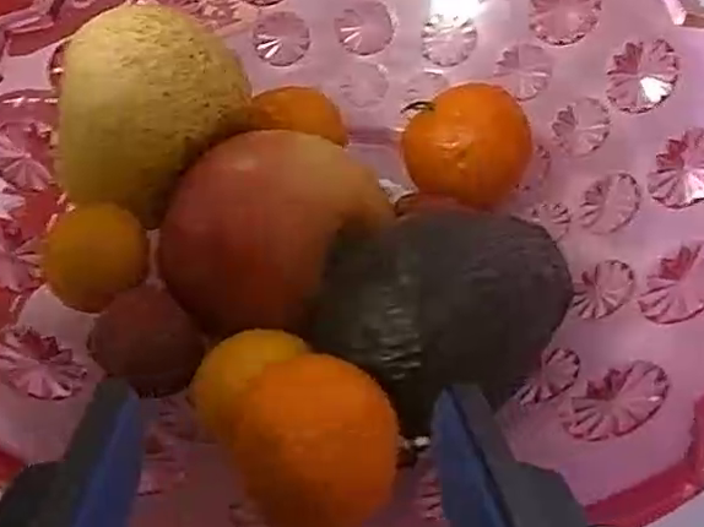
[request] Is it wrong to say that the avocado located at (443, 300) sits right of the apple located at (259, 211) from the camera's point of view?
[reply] no
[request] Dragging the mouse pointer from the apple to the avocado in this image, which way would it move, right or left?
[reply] right
